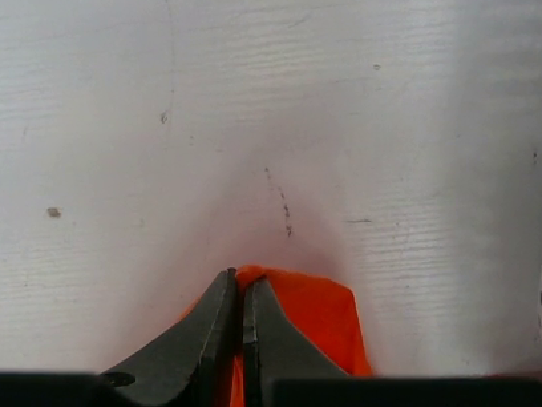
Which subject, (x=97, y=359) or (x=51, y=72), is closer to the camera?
(x=51, y=72)

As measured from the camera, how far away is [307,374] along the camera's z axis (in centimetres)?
7.7

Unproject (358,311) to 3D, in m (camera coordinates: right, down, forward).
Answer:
(0.041, 0.051, 0.243)

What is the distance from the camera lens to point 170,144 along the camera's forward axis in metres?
0.230

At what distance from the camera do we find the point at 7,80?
9.07 inches

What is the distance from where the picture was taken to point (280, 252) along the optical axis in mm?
239

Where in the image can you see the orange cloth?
[304, 311]

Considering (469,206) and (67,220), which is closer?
(469,206)

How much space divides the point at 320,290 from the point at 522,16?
12.9cm

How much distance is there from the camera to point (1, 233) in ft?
0.833

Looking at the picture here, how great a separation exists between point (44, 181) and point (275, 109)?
114 mm

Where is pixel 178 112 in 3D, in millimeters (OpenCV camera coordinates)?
(-40, -39, 226)

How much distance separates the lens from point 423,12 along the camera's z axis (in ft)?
0.667

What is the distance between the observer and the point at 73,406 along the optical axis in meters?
0.031

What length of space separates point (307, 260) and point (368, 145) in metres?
0.059

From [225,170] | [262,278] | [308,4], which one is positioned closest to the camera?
[262,278]

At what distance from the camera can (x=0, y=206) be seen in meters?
0.250

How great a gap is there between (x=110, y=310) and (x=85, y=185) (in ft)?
0.214
